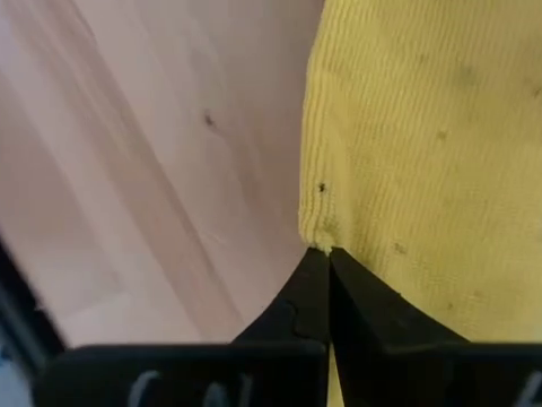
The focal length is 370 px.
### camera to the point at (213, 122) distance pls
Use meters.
0.164 m

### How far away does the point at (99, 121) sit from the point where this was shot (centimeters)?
17.1 cm

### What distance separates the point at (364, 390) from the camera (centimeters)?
6.9 cm

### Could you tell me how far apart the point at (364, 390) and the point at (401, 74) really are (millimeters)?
104 mm

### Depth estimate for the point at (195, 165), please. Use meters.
0.168 m

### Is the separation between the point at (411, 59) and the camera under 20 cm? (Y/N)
Y

